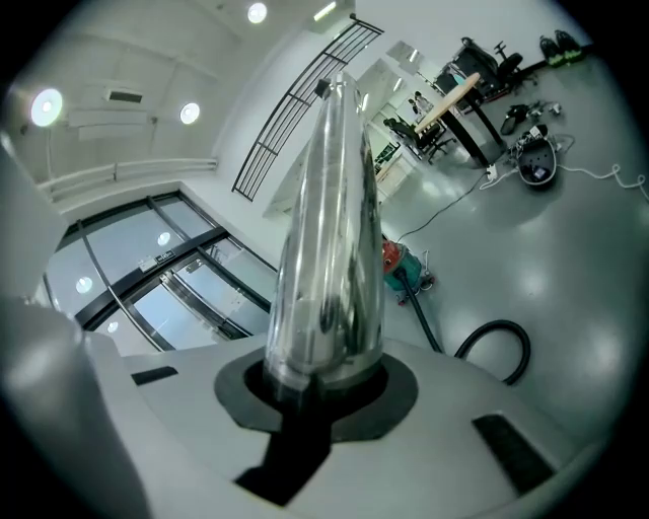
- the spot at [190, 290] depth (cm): 204
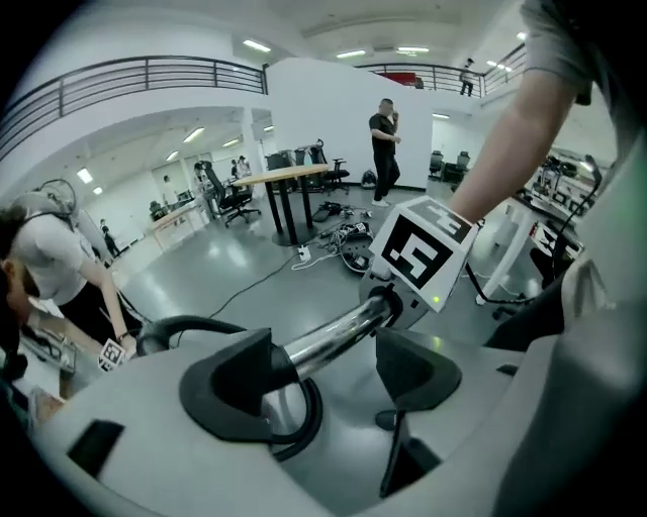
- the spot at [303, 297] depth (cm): 112
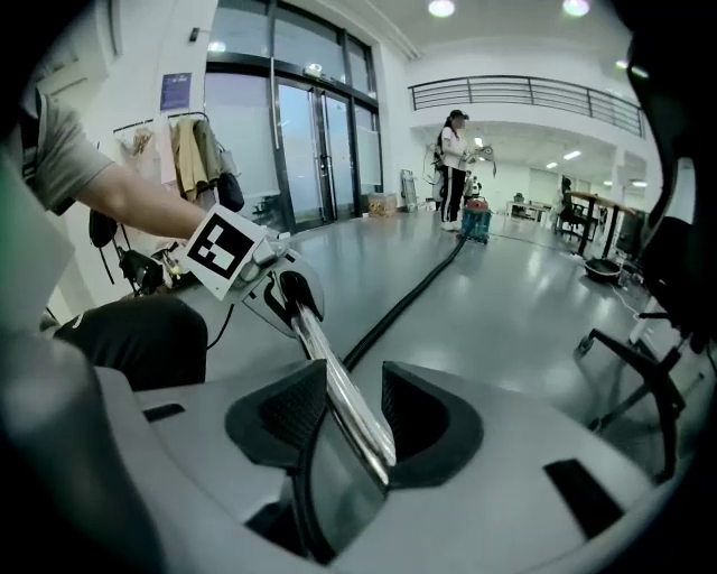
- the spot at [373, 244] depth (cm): 171
